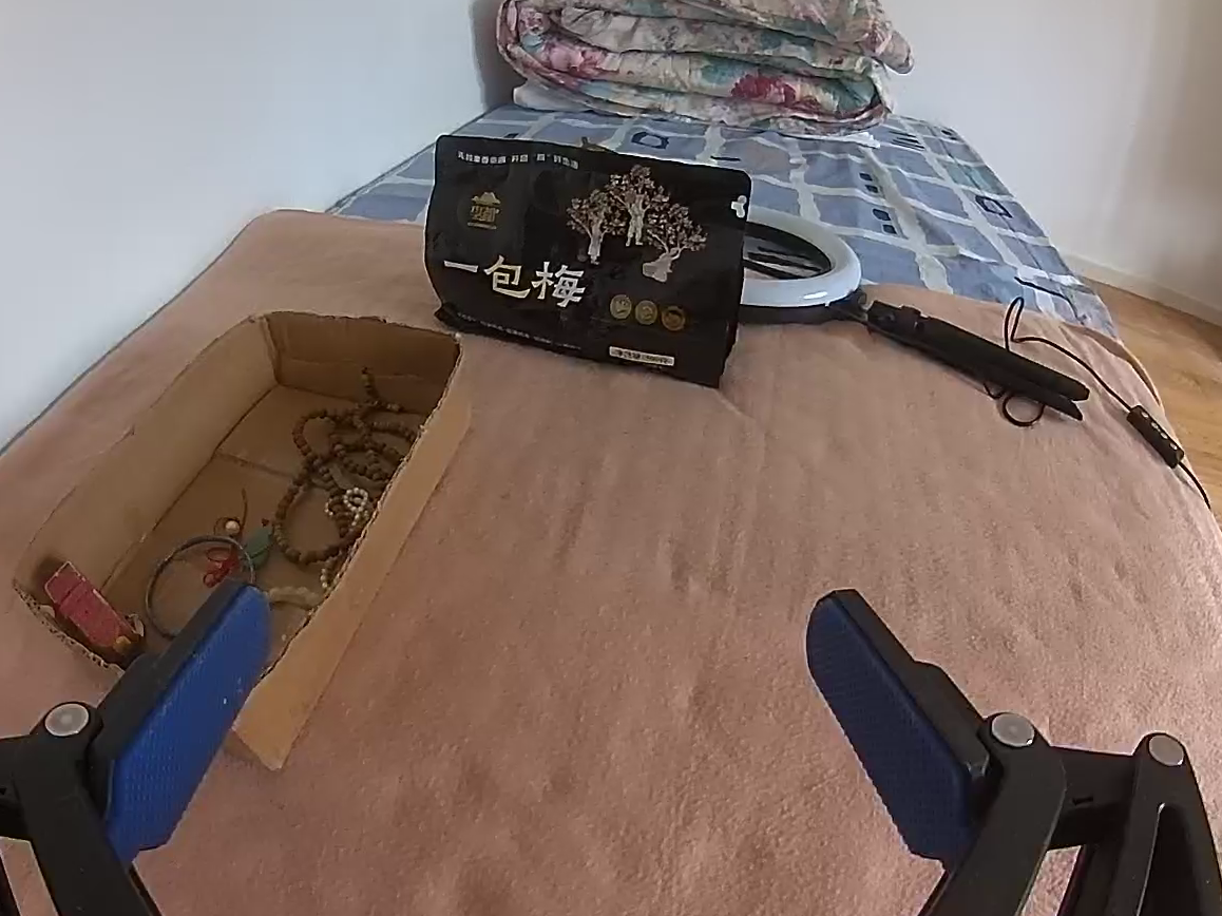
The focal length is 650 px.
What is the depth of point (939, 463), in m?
0.377
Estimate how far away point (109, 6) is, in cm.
40.9
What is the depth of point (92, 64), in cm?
41.8
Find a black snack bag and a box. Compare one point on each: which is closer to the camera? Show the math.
Black snack bag: pixel (600, 254), depth ≈ 44.8 cm
Box: pixel (208, 451), depth ≈ 39.5 cm
Depths: 39.5 < 44.8
Closer: box
